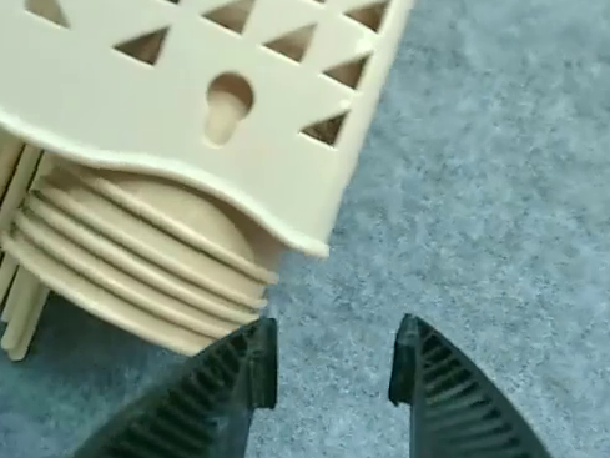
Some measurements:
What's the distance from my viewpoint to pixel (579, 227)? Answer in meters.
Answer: 0.224
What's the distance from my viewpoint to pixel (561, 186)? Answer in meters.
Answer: 0.222
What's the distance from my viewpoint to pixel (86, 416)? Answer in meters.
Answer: 0.207
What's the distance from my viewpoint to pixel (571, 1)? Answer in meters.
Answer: 0.218
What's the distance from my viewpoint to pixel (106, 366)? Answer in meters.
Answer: 0.207
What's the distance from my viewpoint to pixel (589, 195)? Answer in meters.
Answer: 0.223
